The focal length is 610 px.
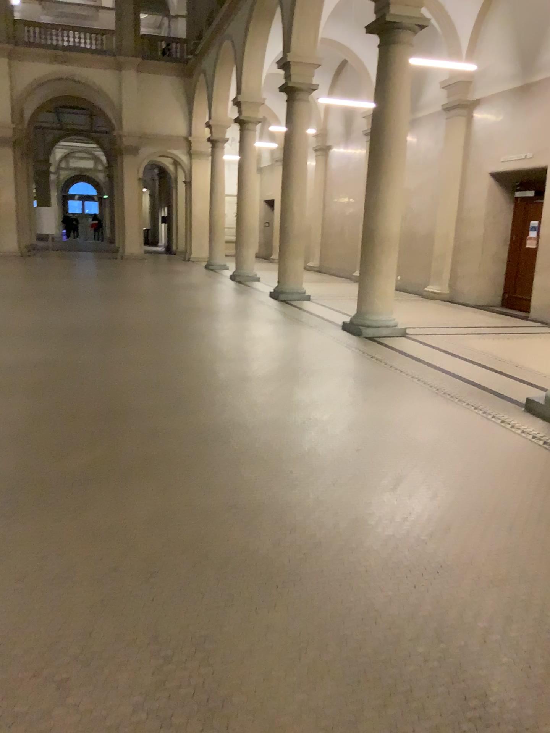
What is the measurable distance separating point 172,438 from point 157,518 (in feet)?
3.95

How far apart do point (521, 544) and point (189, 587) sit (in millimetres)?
1663

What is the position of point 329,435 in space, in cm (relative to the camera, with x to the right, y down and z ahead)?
(41, 57, 452)

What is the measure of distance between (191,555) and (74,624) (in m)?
0.64

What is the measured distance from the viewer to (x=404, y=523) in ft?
10.5

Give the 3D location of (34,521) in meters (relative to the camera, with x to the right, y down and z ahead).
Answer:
(-1.20, 0.82, 3.06)

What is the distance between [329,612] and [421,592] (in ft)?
1.43

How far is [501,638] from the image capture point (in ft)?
7.60

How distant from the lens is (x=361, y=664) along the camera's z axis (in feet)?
7.04

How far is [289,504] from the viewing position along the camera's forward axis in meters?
3.38

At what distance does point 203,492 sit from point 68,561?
3.05ft

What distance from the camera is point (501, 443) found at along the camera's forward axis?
14.7 feet

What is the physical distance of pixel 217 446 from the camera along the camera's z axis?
13.8 feet

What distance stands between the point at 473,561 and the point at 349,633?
854 mm

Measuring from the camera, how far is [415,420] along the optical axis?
491cm

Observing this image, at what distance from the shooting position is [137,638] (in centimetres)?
223

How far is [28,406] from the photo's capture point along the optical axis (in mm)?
4777

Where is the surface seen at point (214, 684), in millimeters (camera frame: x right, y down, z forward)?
(-196, 1084, 2023)
